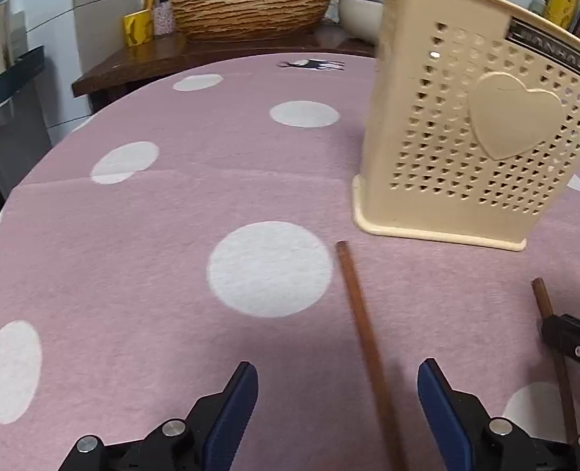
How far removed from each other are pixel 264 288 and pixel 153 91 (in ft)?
1.233

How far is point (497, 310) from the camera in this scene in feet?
0.516

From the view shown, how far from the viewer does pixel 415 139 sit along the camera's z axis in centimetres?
14.8

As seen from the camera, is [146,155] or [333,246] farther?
[146,155]

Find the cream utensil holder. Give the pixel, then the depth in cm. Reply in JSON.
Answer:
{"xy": [476, 140], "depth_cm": 14.0}

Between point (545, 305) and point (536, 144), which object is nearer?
point (536, 144)

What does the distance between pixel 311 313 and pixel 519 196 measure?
14.8 centimetres

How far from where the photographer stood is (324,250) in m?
0.189

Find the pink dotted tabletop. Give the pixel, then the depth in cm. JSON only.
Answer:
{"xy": [131, 255], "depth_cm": 18.9}

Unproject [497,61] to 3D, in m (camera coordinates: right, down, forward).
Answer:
(0.087, -0.083, 0.106)

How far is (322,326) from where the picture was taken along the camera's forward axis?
0.506 feet

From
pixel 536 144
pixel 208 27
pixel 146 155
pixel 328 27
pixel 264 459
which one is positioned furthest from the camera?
pixel 328 27

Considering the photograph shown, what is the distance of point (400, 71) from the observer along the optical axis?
123mm

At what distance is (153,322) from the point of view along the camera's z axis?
0.512 feet

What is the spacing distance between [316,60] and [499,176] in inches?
16.88

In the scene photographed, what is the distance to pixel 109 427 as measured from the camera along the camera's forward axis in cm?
11.5

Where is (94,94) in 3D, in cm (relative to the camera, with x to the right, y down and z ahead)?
(-49.5, -36.3, 63.3)

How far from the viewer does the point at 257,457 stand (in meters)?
0.110

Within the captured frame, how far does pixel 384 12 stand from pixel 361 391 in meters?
0.189
